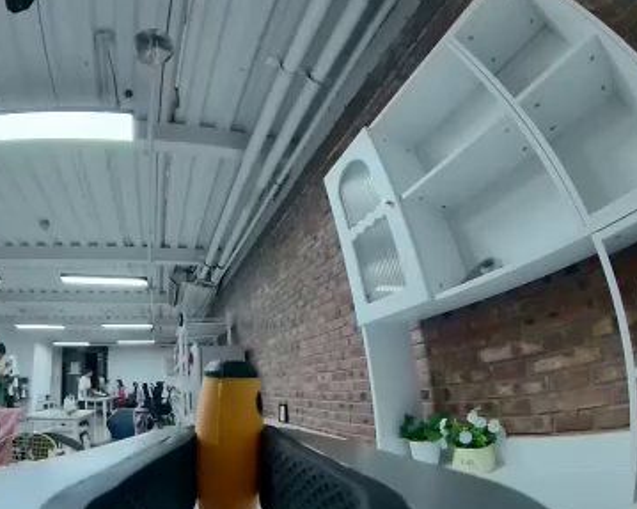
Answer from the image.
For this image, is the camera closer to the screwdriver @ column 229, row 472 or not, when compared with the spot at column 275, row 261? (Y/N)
Y
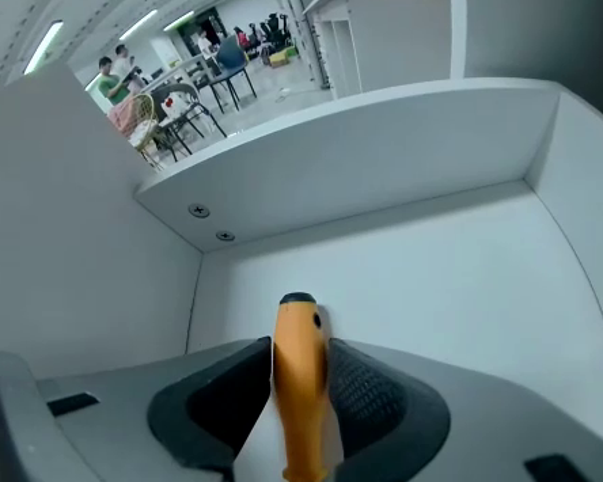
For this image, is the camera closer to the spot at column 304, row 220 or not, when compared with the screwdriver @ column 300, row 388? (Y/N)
N
